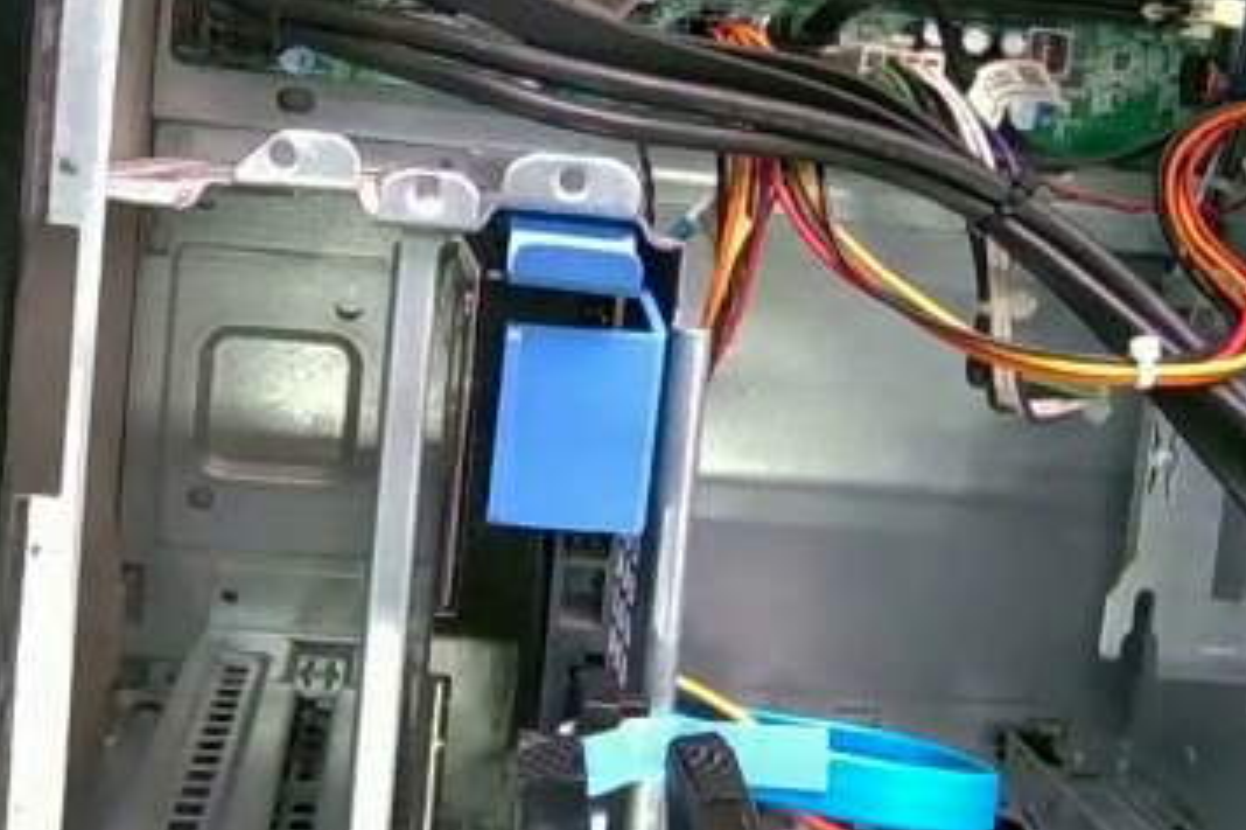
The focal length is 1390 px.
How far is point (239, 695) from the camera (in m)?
0.295
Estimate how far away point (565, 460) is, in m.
0.178
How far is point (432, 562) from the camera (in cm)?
18.4
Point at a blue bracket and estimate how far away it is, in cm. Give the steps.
Location: (582, 390)
Edge pixels: (569, 531), (593, 220)
Span in the image = √((593 − 569)² + (531 − 220)²) = 312 px
Actual span ≈ 4.0 cm
Distance from the camera = focal length × actual span / span in the image = 1390 × 4.0 / 312 = 17.8 cm
